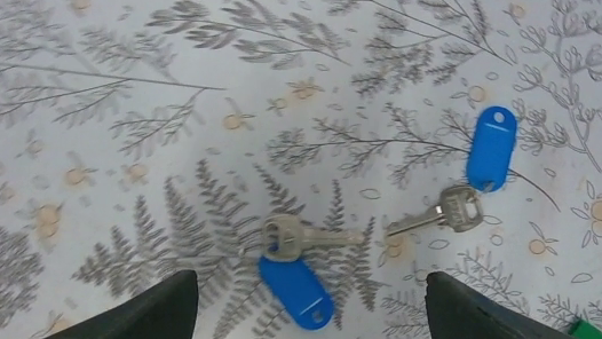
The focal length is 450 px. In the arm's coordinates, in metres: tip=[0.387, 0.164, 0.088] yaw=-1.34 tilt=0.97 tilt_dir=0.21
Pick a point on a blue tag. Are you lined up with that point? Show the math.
Blue tag: at (493, 142)
Where the gripper would land if lowered vertically: (309, 279)
Gap right in the image ≈ 0.099 m
Gap up in the image ≈ 0.072 m
Image right, in the arm's axes = (cos(yaw), sin(yaw)) = (cos(-1.34), sin(-1.34)) = (0.229, -0.973)
Image up, in the arm's axes = (-sin(yaw), cos(yaw)) = (0.973, 0.229)
Move = gap right × image right + gap up × image up = 0.099 × (0.229, -0.973) + 0.072 × (0.973, 0.229) = (0.093, -0.080) m
New position = tip + move = (0.387, 0.164) + (0.093, -0.080) = (0.480, 0.084) m
Length of the move = √(0.093² + (-0.080)²) = 0.123 m
Lined up (within 0.02 m)? 0.123 ≥ 0.02, so no
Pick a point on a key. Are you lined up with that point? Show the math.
Key: at (287, 238)
Where the gripper would land if lowered vertically: (309, 279)
Gap right in the image ≈ -0.012 m
Gap up in the image ≈ 0.020 m
Image right, in the arm's axes = (cos(yaw), sin(yaw)) = (cos(-1.34), sin(-1.34)) = (0.229, -0.973)
Image up, in the arm's axes = (-sin(yaw), cos(yaw)) = (0.973, 0.229)
Move = gap right × image right + gap up × image up = -0.012 × (0.229, -0.973) + 0.020 × (0.973, 0.229) = (0.017, 0.016) m
New position = tip + move = (0.387, 0.164) + (0.017, 0.016) = (0.404, 0.180) m
Length of the move = √(0.017² + 0.016²) = 0.023 m
Lined up (within 0.02 m)? 0.023 ≥ 0.02, so no
